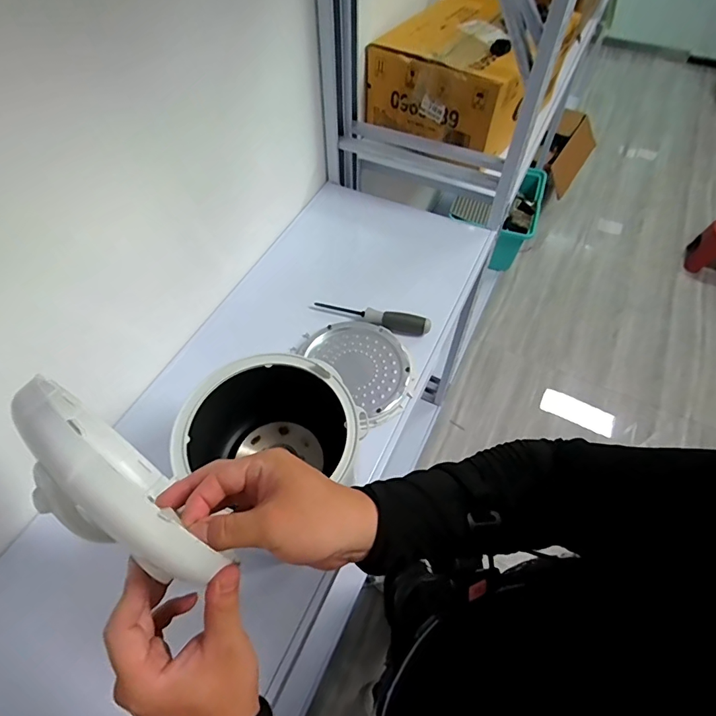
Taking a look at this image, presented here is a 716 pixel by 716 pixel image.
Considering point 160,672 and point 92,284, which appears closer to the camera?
point 160,672

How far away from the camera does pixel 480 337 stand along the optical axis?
2045 millimetres

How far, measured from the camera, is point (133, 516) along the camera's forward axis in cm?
25.4

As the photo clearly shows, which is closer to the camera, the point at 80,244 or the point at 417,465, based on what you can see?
the point at 80,244

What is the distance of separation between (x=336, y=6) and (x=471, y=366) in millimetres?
1529

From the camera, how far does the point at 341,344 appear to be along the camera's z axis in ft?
2.533

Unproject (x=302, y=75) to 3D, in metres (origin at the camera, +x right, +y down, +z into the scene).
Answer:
(-0.104, -0.533, 0.834)

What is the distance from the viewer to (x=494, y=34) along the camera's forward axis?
41.48 inches

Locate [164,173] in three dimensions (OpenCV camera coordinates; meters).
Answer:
(-0.312, -0.297, 0.710)

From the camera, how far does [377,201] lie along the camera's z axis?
1053 mm

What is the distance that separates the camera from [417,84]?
1.029m

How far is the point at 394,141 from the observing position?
3.460 feet

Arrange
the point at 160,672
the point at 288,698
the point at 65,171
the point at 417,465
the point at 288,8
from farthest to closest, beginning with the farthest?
1. the point at 417,465
2. the point at 288,698
3. the point at 288,8
4. the point at 65,171
5. the point at 160,672

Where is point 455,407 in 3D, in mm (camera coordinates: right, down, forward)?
(384, 193, 1786)

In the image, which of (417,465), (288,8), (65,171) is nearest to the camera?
(65,171)

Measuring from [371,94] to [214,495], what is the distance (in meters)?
1.128

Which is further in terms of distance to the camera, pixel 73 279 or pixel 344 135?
pixel 344 135

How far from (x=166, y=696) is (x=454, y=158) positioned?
100.6cm

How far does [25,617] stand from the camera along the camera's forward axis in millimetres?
540

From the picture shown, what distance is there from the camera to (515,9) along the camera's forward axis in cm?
71.7

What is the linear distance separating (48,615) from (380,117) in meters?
1.200

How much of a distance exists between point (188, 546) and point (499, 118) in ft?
3.872

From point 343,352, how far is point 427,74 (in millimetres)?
695
